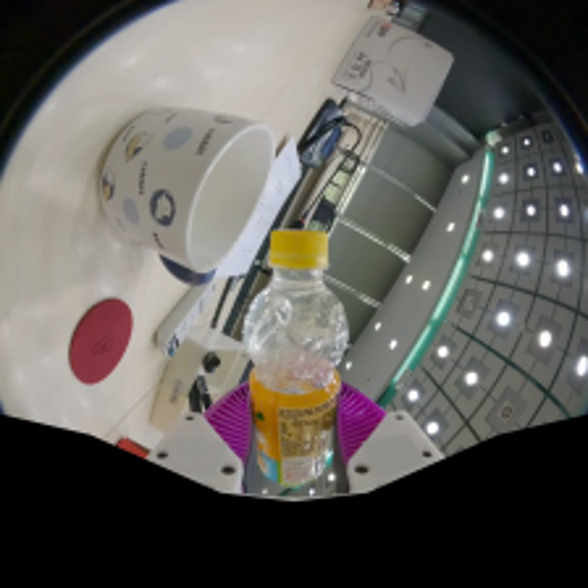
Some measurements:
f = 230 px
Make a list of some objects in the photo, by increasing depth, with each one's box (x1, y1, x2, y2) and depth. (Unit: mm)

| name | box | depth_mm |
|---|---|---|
| white paper cup | [100, 108, 276, 273] | 76 |
| white box | [150, 326, 249, 433] | 340 |
| white paper sheet | [215, 139, 302, 278] | 436 |

